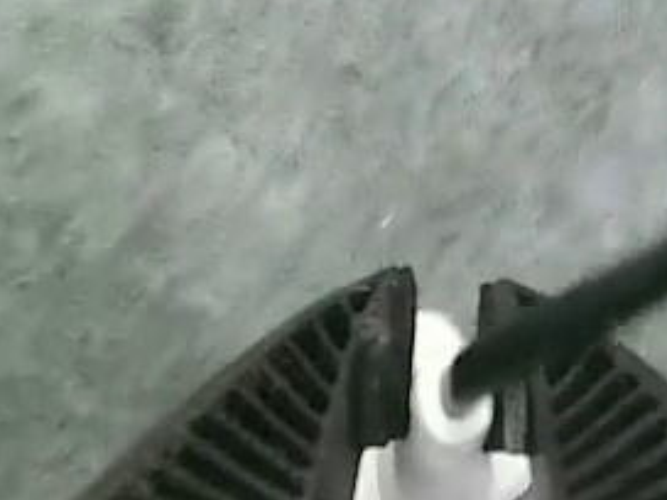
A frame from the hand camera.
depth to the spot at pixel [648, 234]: 0.184m.
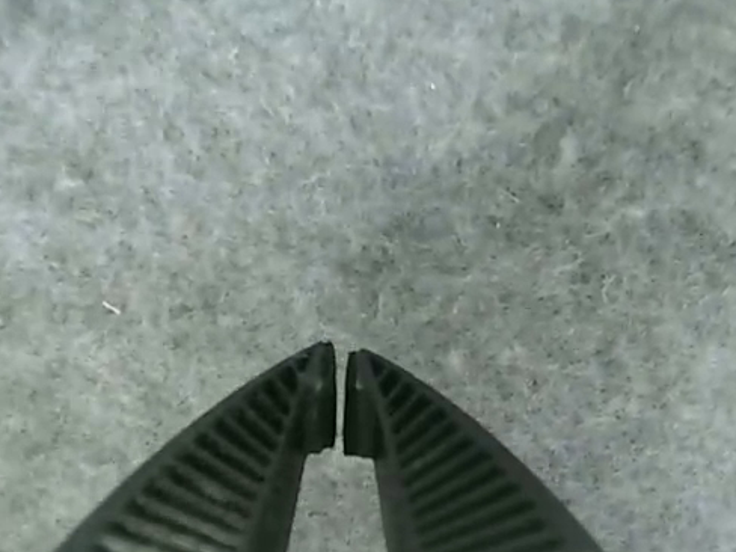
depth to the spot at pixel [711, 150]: 0.149m.
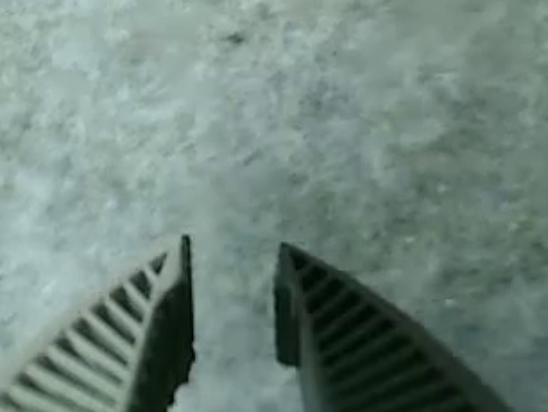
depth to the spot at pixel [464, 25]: 0.150m.
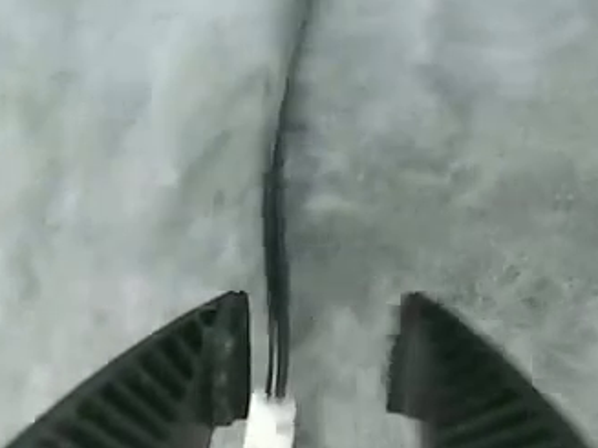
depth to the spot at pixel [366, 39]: 0.127m.
